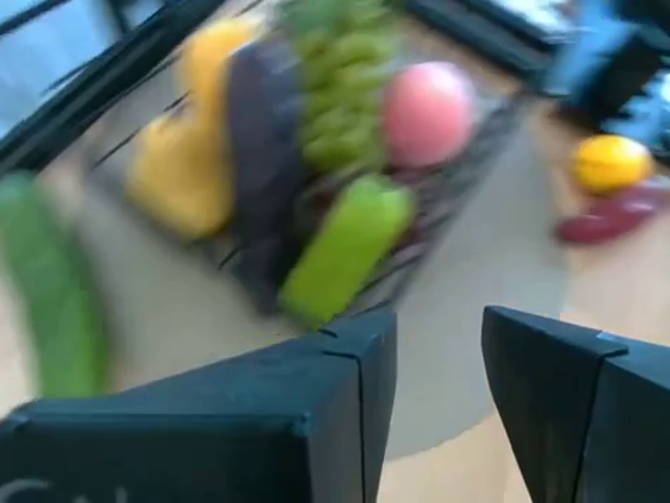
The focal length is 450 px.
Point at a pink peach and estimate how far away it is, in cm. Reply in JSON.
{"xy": [430, 112], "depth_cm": 33.8}
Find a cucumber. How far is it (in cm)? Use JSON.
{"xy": [48, 295], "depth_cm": 25.4}
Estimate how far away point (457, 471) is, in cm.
30.6
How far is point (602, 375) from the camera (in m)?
0.062
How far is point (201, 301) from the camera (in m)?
0.306
